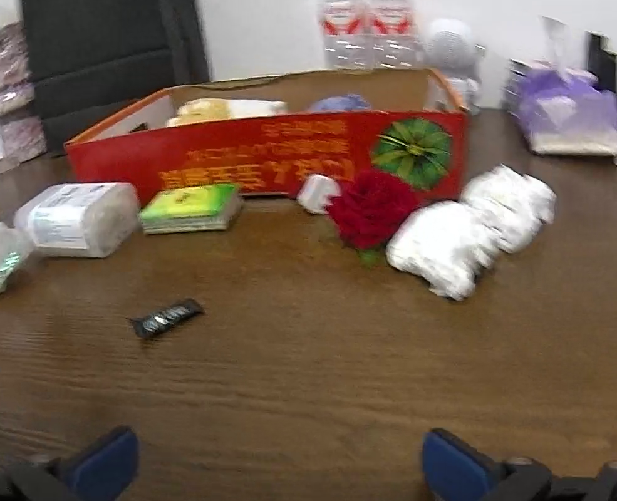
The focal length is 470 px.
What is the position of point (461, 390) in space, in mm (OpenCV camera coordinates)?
(66, 58, 185)

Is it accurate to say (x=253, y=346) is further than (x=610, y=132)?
No

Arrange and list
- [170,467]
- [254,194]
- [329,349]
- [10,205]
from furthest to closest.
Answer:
[10,205] → [254,194] → [329,349] → [170,467]

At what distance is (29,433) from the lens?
179 mm

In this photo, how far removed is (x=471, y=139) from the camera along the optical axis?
0.488 m

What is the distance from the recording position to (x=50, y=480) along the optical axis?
6.9 cm

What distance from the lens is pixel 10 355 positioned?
23.0 cm

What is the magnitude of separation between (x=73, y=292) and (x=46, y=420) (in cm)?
11.4

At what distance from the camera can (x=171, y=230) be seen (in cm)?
33.5

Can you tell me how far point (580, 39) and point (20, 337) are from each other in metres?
0.752

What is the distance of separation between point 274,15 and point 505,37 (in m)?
0.330

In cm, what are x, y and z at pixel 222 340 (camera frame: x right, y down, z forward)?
(-4.3, 4.4, 22.7)

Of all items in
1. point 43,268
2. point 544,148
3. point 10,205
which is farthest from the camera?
point 10,205

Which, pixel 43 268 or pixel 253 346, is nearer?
pixel 253 346

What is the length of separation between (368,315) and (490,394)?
0.076 meters

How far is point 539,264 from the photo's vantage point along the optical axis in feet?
0.865

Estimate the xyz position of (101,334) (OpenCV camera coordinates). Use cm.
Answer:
(-11.6, 4.5, 24.0)

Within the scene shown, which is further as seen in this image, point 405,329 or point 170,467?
point 405,329

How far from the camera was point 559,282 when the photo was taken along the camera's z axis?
0.807 feet

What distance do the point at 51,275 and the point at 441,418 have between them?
282 millimetres

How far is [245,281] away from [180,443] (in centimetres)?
11.7

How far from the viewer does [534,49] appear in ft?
1.897

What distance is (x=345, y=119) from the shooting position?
0.325 meters
